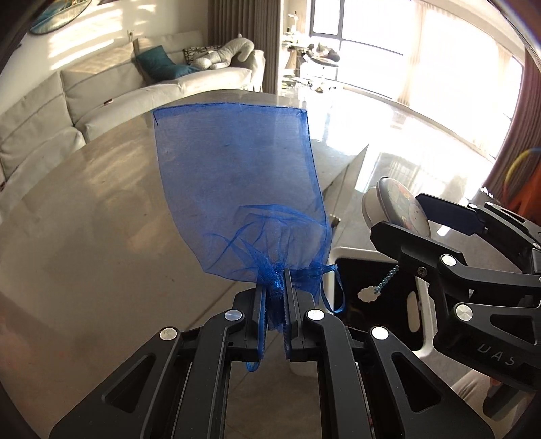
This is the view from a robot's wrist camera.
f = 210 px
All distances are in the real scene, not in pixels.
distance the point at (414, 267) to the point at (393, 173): 1279 mm
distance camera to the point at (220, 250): 109 mm
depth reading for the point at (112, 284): 157 mm
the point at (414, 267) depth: 75 mm
